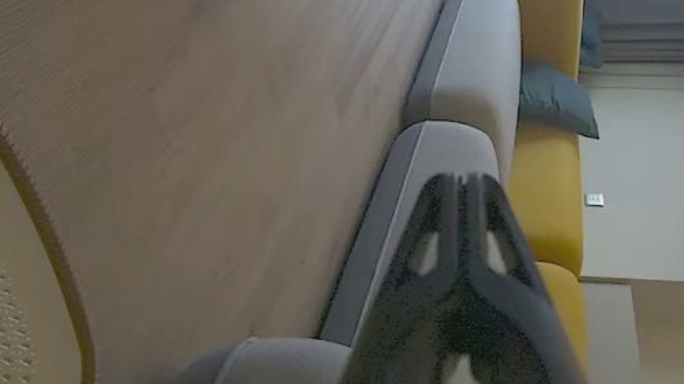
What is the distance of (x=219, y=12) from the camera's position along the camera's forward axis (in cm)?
100.3

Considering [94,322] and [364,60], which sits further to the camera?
[364,60]

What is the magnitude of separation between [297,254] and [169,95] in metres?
0.527

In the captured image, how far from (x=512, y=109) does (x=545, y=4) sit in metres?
0.817

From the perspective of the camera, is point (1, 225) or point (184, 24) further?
point (184, 24)

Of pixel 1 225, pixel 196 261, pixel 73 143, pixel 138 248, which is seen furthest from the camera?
pixel 196 261

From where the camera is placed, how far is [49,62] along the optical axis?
2.320 feet

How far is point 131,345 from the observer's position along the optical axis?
87.5 cm

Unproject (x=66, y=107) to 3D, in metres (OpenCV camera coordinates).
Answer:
(-0.286, -0.094, 0.737)

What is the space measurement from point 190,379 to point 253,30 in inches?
22.16

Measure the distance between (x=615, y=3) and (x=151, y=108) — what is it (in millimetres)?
3382

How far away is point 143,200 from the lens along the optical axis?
0.874m

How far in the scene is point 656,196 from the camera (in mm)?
2795

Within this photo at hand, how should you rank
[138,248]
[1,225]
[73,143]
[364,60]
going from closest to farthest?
[1,225], [73,143], [138,248], [364,60]

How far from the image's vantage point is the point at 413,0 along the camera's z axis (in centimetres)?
215.2

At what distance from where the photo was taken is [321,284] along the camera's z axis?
58.42 inches

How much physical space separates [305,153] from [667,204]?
6.874 ft

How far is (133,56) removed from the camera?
82.9cm

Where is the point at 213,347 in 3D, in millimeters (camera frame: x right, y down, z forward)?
(-189, 231, 1064)

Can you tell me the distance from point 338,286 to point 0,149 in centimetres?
115.9

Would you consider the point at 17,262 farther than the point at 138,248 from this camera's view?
No

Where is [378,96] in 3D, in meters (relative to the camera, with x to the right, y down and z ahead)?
(0.099, -0.275, 1.820)

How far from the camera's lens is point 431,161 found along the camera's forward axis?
176.7cm
